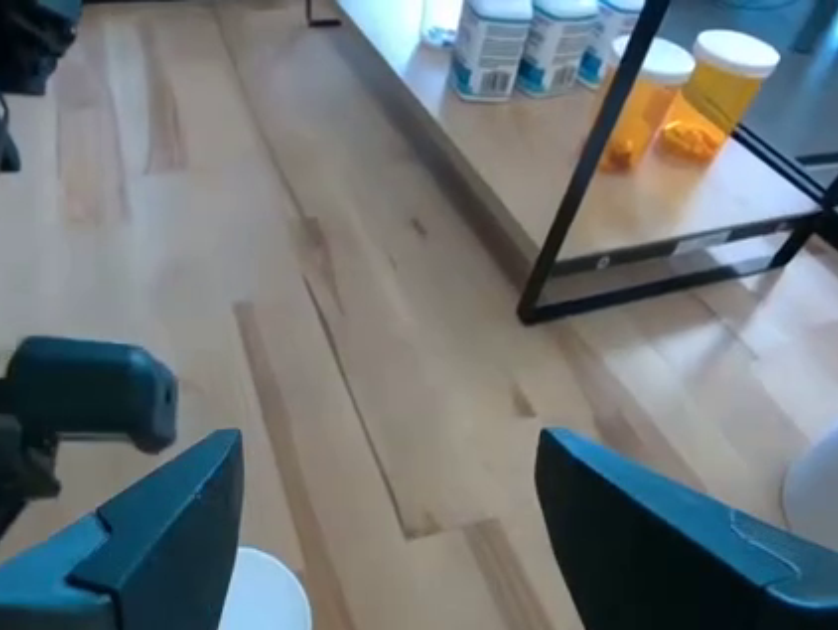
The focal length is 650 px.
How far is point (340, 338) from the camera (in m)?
0.34
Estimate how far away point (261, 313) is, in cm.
34.8
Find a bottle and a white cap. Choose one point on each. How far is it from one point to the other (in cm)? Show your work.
Bottle: pixel (471, 58), depth ~ 40.5 cm
White cap: pixel (731, 50), depth ~ 35.6 cm
Gap in the image plane ~ 13.6 cm
Depth gap = 40.5 - 35.6 = 4.9 cm
Distance = sqrt(gap in the image plane**2 + depth gap**2) = sqrt(13.6**2 + 4.9**2) = 14.5 cm
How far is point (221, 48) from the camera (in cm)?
54.8
